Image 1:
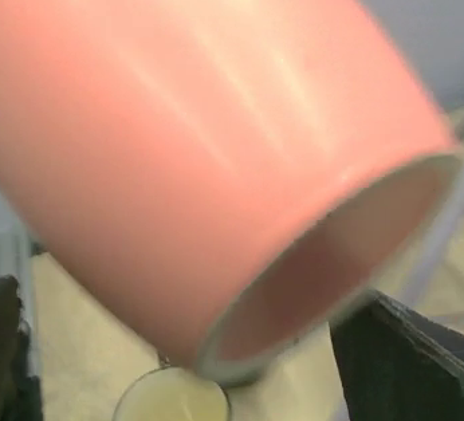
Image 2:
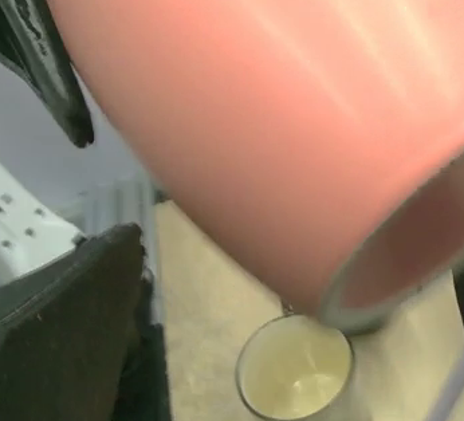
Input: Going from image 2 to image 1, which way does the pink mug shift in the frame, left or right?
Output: left
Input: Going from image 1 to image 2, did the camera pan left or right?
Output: left
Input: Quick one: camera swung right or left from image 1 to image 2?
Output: left
